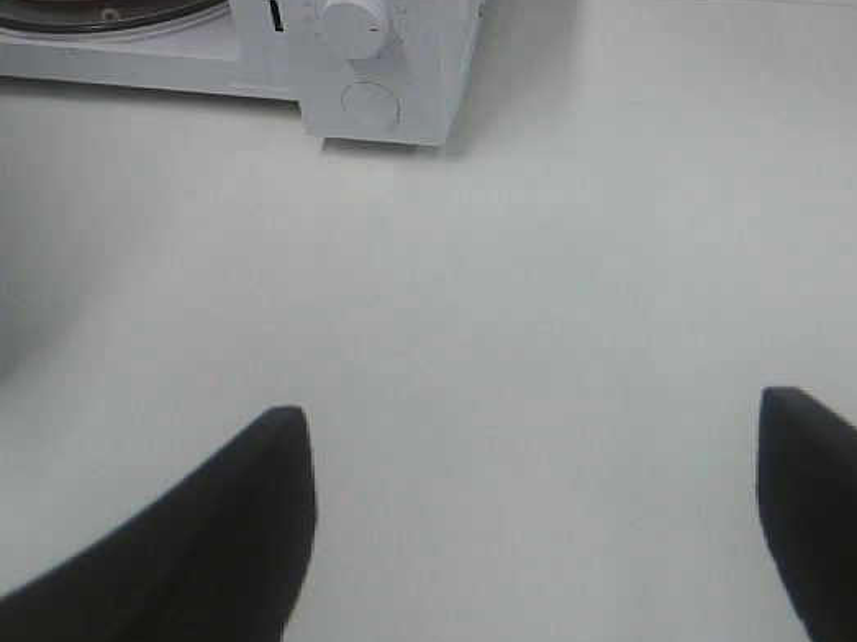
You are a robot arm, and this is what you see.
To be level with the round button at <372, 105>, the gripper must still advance 40cm.
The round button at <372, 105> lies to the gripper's left.
